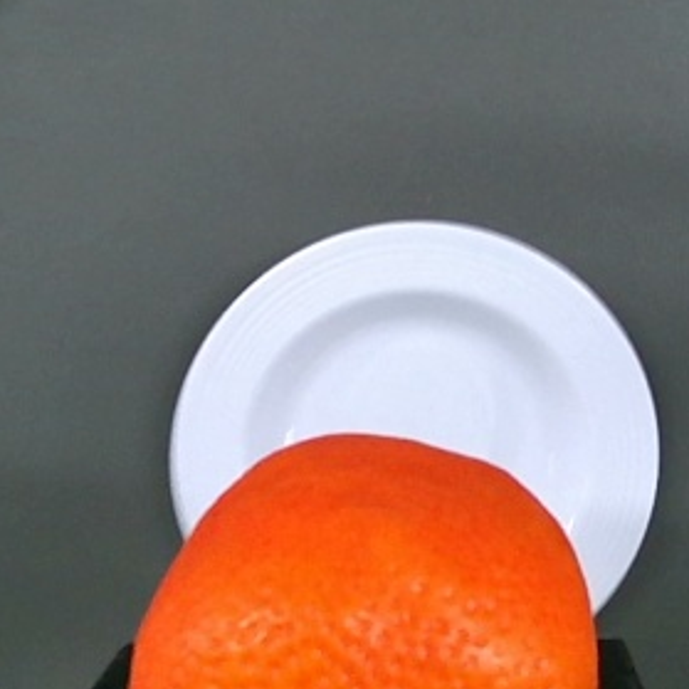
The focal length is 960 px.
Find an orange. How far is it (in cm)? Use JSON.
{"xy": [364, 685], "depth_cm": 11.7}
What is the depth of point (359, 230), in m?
0.420
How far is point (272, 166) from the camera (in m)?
0.441
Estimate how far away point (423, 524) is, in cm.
12.9
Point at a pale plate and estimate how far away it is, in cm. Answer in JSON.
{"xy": [430, 351], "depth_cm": 44.7}
